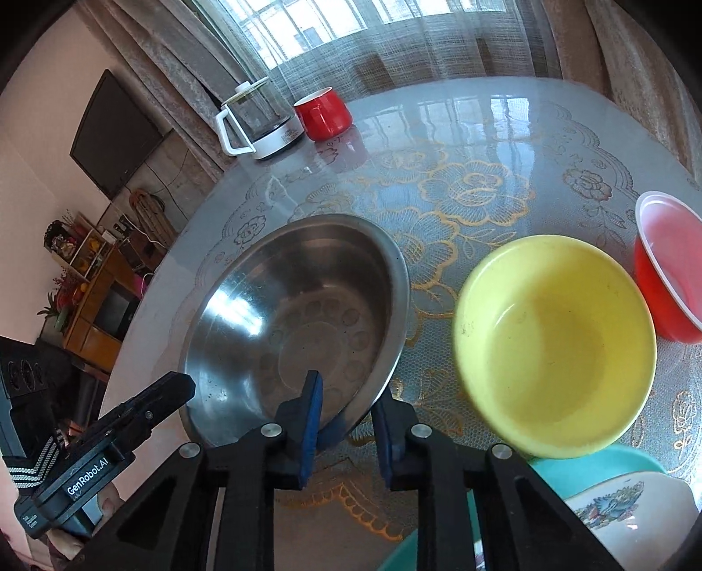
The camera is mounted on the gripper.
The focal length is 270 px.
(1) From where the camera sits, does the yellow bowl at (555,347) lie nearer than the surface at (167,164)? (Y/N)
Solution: Y
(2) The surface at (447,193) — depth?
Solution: 230 mm
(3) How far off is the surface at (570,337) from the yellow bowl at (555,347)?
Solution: 13 mm
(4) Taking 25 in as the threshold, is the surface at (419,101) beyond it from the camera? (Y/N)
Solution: N
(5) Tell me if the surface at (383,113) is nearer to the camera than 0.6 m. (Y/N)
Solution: Y
